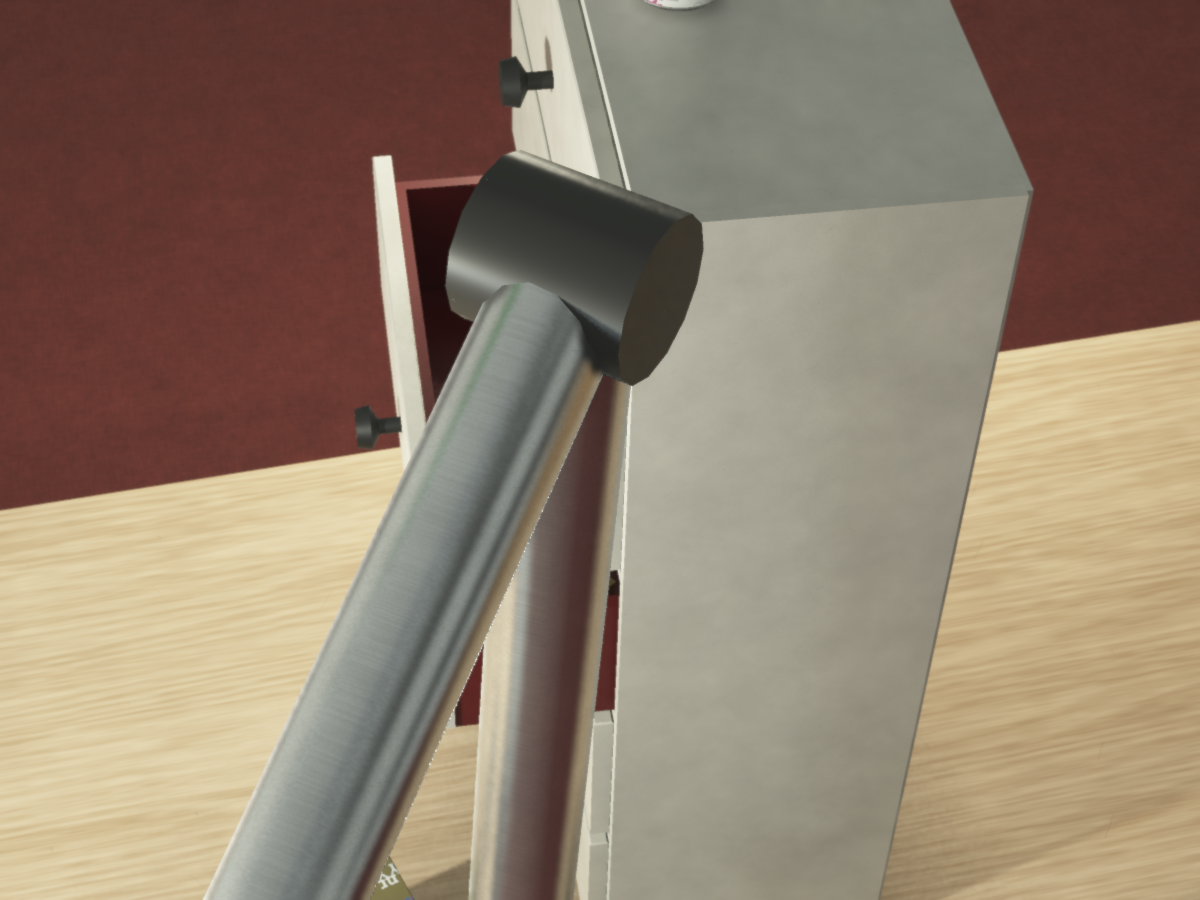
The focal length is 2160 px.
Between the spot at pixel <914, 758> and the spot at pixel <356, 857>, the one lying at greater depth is the spot at pixel <914, 758>.
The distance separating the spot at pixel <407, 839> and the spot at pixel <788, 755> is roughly 0.3 m.
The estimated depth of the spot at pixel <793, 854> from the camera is 1.4 m.
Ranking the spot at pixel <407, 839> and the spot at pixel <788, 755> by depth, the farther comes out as the spot at pixel <407, 839>.
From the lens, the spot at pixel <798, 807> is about 1.3 m away.
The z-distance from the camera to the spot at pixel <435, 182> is 1.4 m.
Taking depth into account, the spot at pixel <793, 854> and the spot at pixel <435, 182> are 0.5 m apart.
